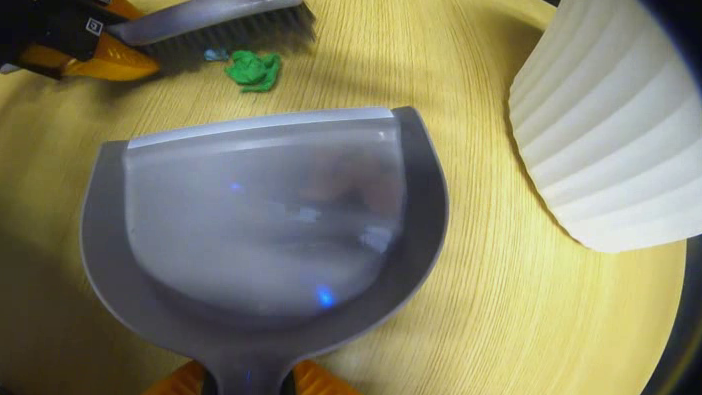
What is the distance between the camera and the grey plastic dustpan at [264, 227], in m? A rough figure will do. 0.19
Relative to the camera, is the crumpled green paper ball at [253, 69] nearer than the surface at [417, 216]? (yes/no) no
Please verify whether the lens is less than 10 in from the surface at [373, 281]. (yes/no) yes
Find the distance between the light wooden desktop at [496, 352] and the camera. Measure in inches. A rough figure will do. 8
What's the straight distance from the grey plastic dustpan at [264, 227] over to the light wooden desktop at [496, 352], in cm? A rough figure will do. 20
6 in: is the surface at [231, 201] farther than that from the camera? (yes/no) yes
